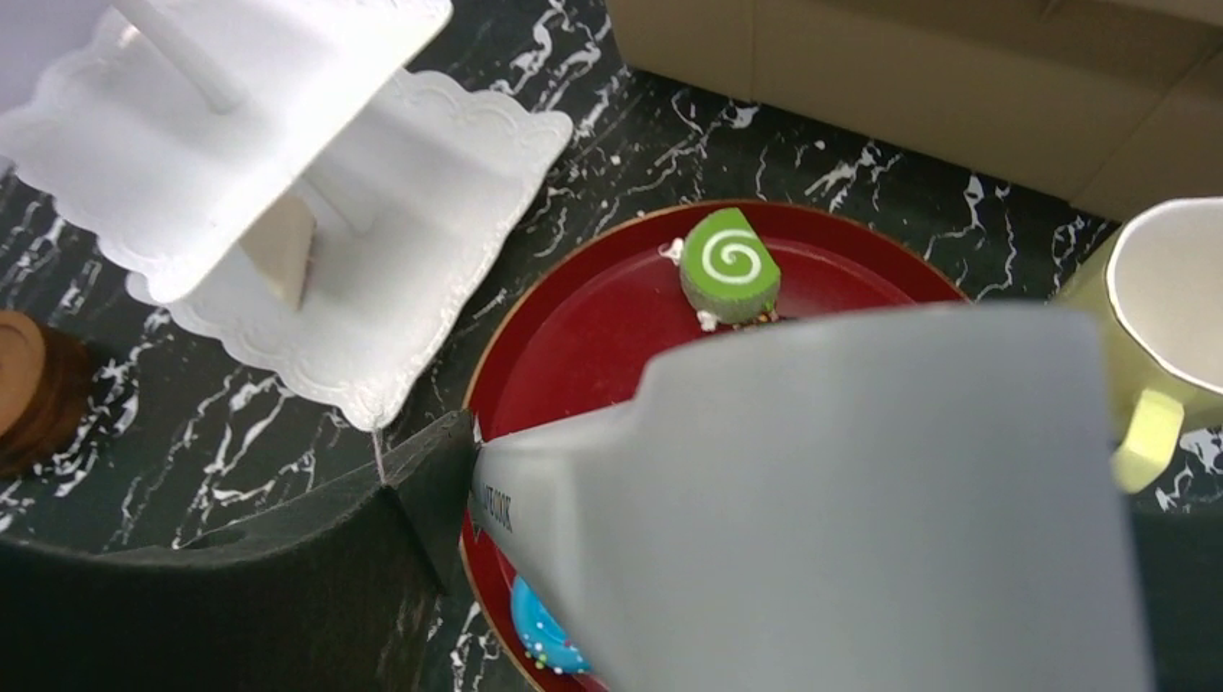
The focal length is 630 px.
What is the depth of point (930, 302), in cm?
34.4
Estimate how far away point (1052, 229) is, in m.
0.363
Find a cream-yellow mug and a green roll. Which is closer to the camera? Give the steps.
Cream-yellow mug: at (1144, 284), depth ≈ 23.9 cm
Green roll: at (727, 267), depth ≈ 34.8 cm
Depths: 23.9 < 34.8
Closer to the camera: cream-yellow mug
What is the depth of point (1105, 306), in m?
0.241
